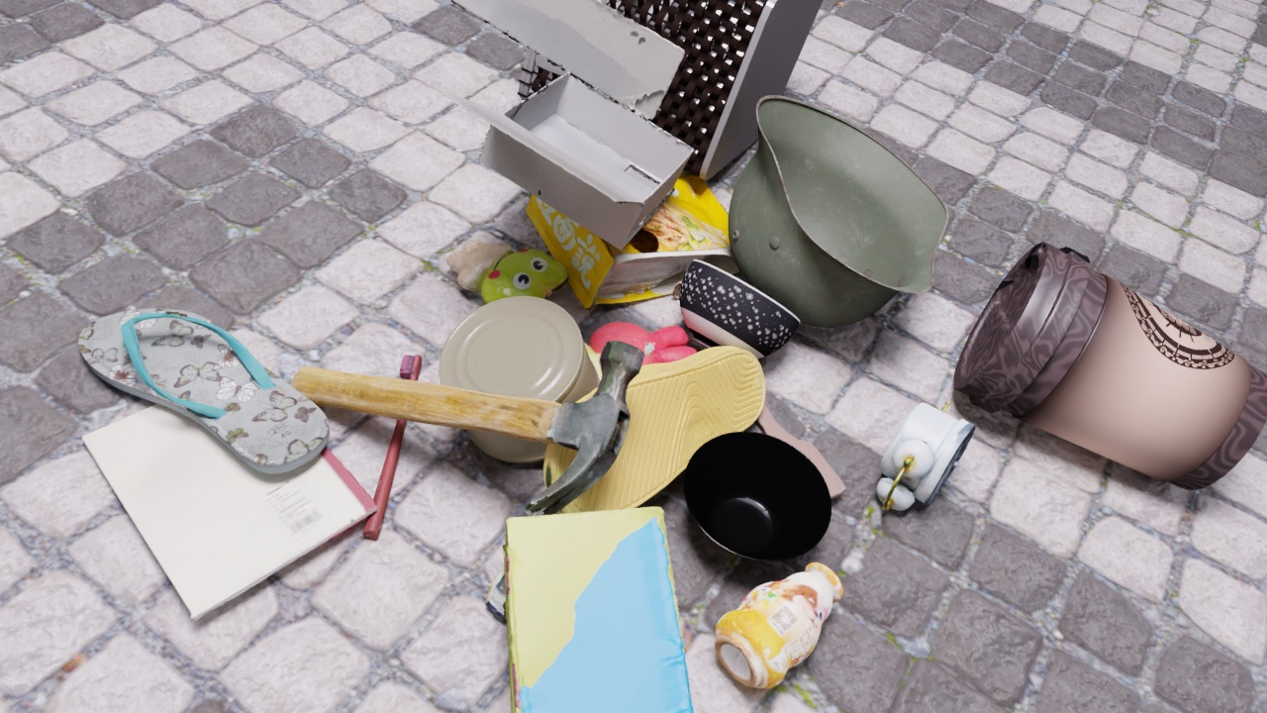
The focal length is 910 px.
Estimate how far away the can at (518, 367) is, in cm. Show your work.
Edge pixels: (565, 310), (470, 439)
Physical size ~ 13.8 cm
Apparent size = sqrt((565 - 470)**2 + (439 - 310)**2) = 160 px
Depth = focal length * physical size / apparent size = 910 * 13.8 / 160 = 78.5 cm
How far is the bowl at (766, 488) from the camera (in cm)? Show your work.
Edge pixels: (684, 496), (831, 496)
Physical size ~ 12.3 cm
Apparent size = 831 - 684 = 147 px
Depth = focal length * physical size / apparent size = 910 * 12.3 / 147 = 76.1 cm
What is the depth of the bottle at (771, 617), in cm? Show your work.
Edge pixels: (727, 673), (834, 572)
Physical size ~ 11.3 cm
Apparent size = sqrt((834 - 727)**2 + (673 - 572)**2) = 147 px
Depth = focal length * physical size / apparent size = 910 * 11.3 / 147 = 70.0 cm
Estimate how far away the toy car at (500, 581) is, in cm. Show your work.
Edge pixels: (534, 513), (494, 617)
Physical size ~ 8.8 cm
Apparent size = sqrt((534 - 494)**2 + (617 - 513)**2) = 111 px
Depth = focal length * physical size / apparent size = 910 * 8.8 / 111 = 72.1 cm
